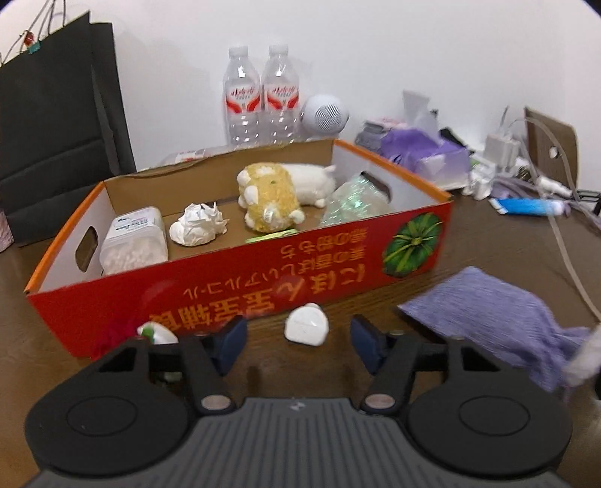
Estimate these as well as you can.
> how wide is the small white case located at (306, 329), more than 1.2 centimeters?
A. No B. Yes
B.
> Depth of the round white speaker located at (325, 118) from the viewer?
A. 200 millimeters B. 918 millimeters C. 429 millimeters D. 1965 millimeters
C.
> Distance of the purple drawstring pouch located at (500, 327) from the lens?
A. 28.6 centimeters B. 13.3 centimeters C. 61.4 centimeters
B.
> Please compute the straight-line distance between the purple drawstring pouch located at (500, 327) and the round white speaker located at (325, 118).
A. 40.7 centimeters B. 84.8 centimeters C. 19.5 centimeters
A.
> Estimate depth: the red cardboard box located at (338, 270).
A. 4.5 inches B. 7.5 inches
B.
